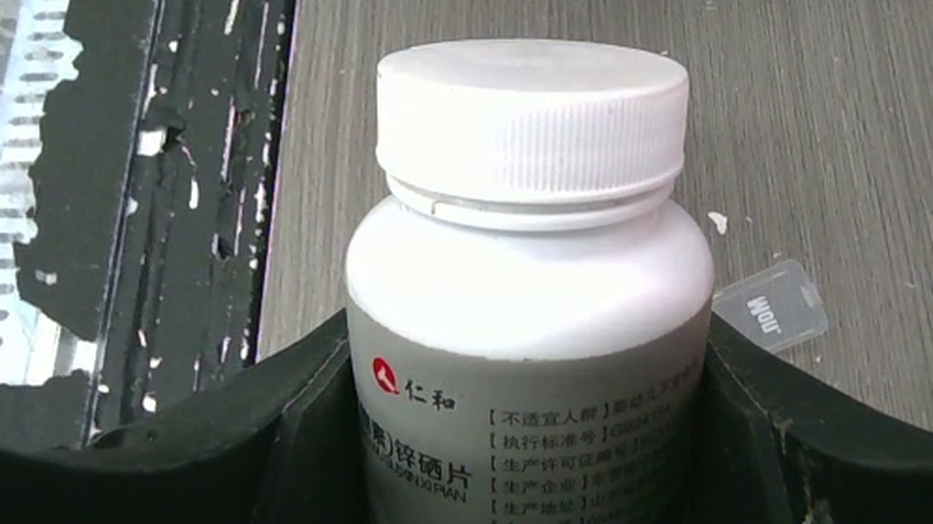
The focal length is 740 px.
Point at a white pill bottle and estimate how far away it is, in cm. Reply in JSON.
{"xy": [532, 277], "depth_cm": 8.9}
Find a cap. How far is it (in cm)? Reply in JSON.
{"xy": [532, 123], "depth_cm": 8.4}
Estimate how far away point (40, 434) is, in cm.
28.6
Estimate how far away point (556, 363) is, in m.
0.086
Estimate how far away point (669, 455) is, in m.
0.103
